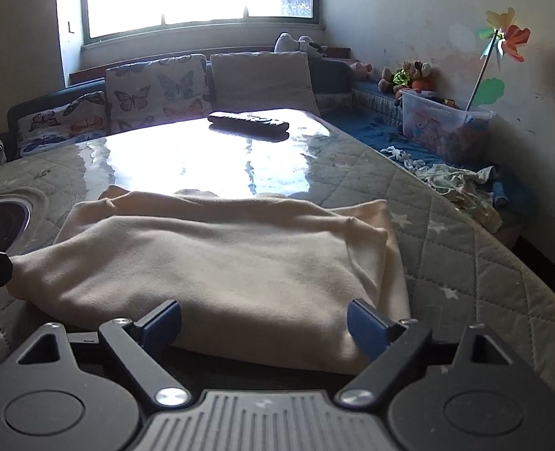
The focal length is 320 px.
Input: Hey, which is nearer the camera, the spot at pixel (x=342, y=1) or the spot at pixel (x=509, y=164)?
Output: The spot at pixel (x=509, y=164)
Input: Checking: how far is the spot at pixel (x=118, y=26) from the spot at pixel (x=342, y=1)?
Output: Approx. 189cm
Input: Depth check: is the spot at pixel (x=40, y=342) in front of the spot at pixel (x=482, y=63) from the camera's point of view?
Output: Yep
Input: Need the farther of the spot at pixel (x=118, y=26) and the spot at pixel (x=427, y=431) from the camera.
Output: The spot at pixel (x=118, y=26)
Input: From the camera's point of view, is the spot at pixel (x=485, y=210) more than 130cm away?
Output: Nope
